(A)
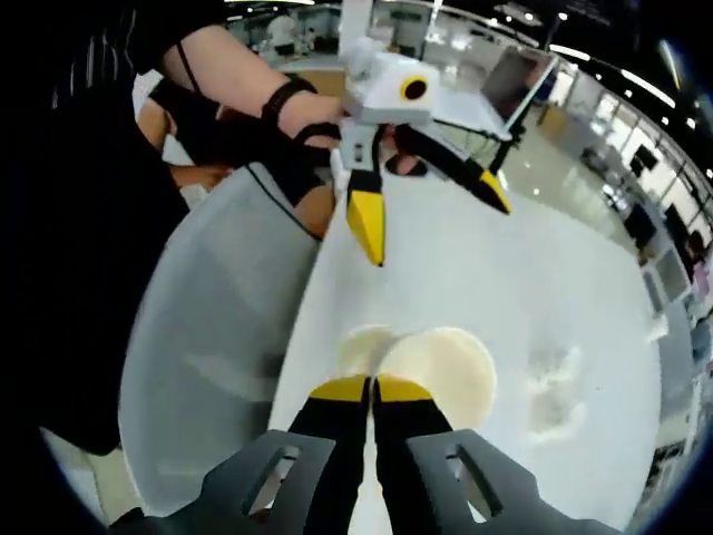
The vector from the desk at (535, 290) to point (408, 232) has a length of 26.9 centimetres.
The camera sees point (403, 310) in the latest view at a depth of 32.7 centimetres.
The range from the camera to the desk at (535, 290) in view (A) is 36.7 centimetres.
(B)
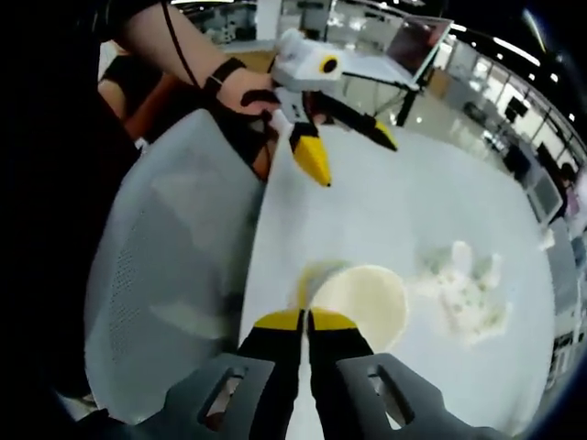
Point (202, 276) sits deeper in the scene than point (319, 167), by 5.1 centimetres.
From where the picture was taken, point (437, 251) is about 28.7 centimetres away.
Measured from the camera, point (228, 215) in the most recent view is 26.9 centimetres away.
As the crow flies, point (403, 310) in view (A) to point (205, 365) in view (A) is 27.0 centimetres.
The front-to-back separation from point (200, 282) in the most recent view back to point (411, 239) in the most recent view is 8.1 centimetres.
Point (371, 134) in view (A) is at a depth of 17.0 centimetres.
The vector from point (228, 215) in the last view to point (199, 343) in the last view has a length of 18.6 centimetres.
